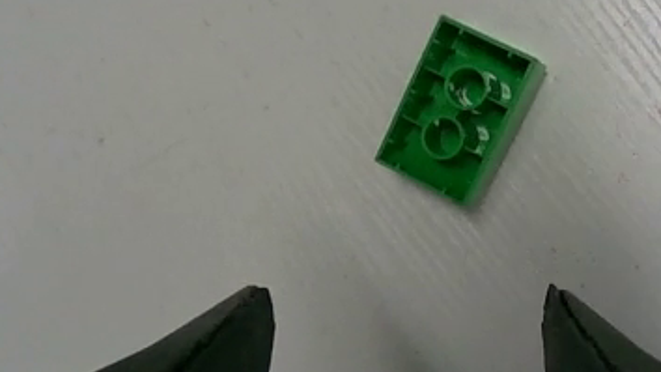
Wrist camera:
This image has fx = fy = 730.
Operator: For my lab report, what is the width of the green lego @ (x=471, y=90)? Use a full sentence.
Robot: The green lego @ (x=471, y=90) is approximately 3.4 centimeters in width.
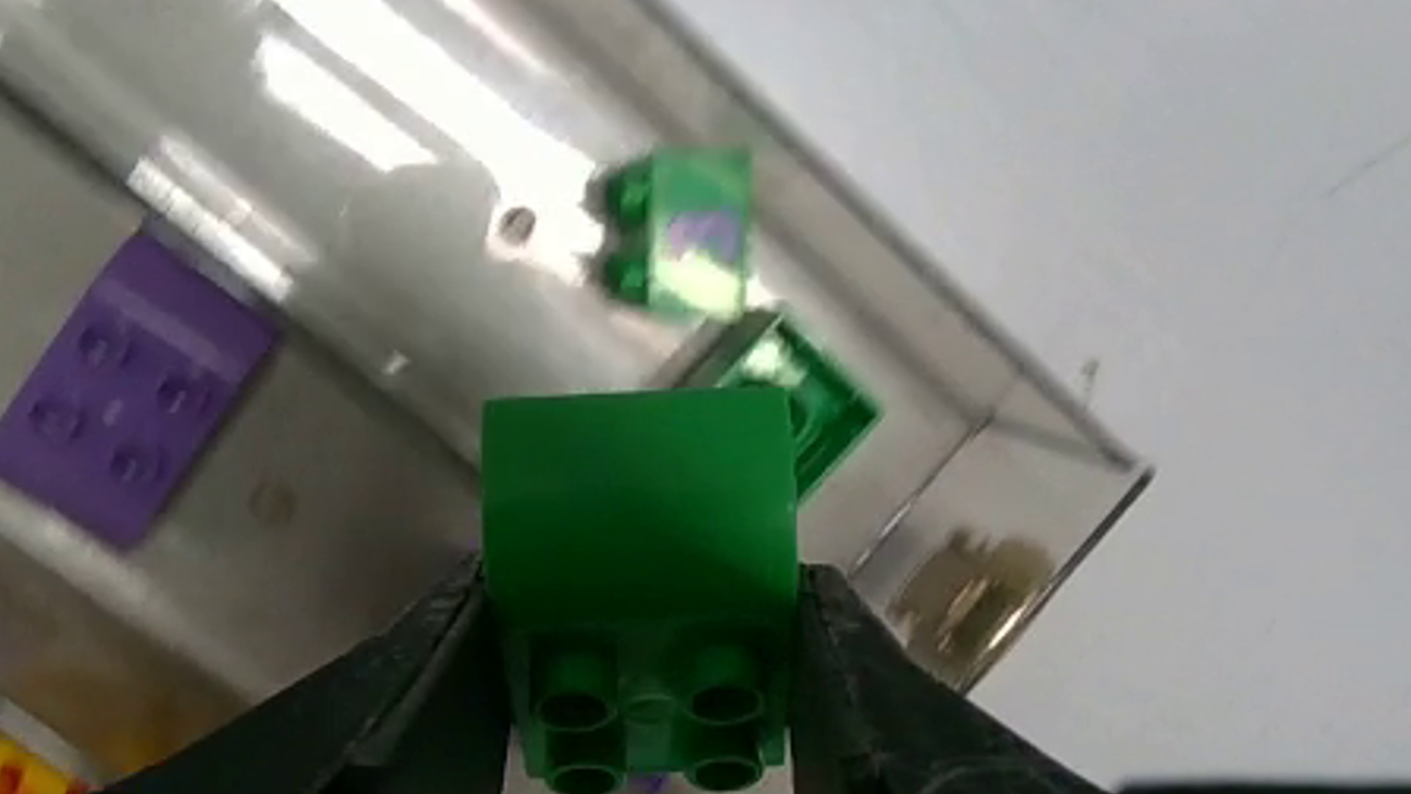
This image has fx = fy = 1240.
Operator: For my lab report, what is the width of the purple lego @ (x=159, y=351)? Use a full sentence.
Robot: The purple lego @ (x=159, y=351) is approximately 3.2 centimeters in width.
